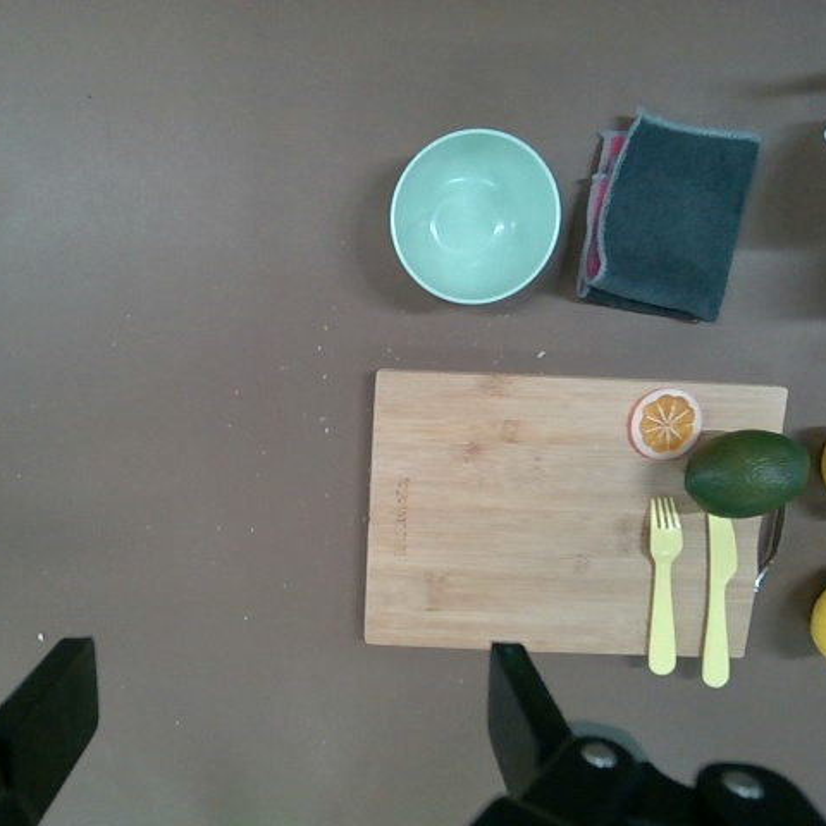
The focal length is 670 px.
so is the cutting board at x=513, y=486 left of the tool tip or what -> nope
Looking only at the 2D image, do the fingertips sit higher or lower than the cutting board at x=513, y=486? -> lower
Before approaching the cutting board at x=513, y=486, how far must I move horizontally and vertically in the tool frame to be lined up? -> right 15.3 cm, down 4.1 cm
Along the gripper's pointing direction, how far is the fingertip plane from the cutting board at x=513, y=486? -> about 37.3 cm
